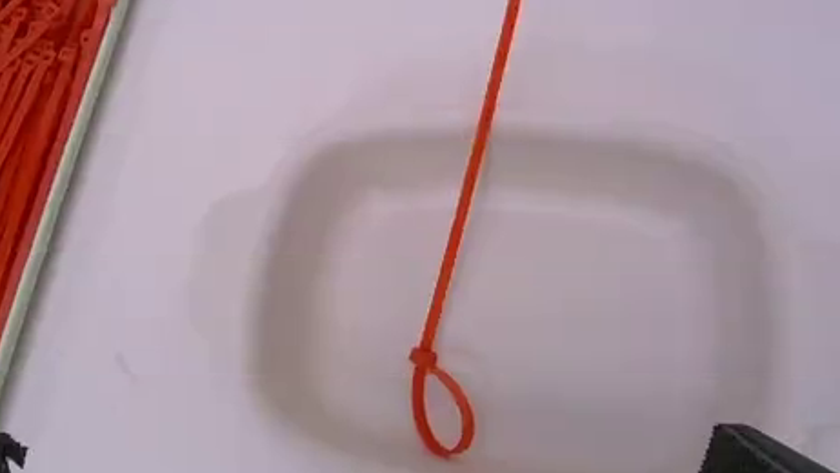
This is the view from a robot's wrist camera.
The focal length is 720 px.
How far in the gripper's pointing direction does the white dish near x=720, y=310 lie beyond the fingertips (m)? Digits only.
0.154
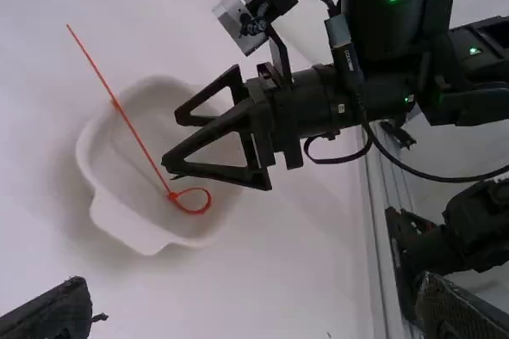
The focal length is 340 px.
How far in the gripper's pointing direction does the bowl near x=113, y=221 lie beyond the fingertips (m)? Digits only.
0.124
